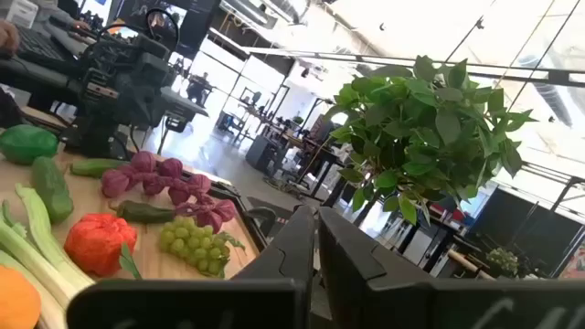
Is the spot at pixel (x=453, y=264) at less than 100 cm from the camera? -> no
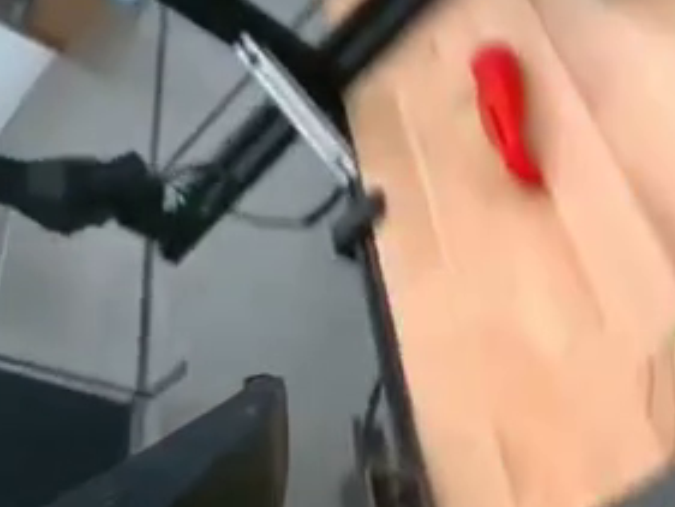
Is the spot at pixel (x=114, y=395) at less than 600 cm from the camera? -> yes
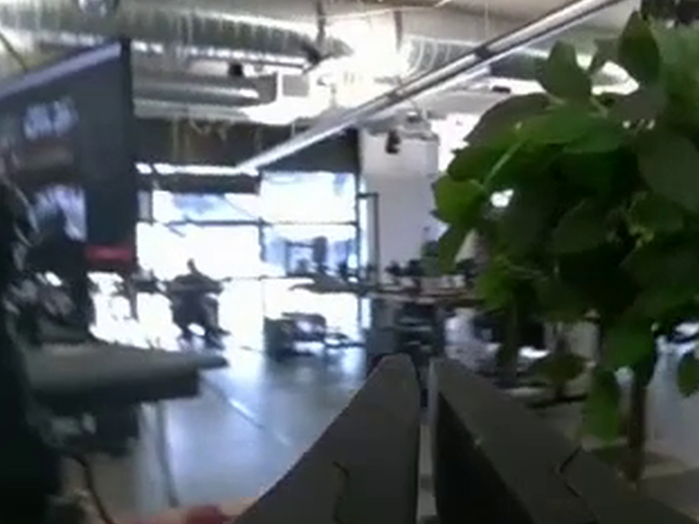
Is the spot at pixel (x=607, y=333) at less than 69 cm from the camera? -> yes
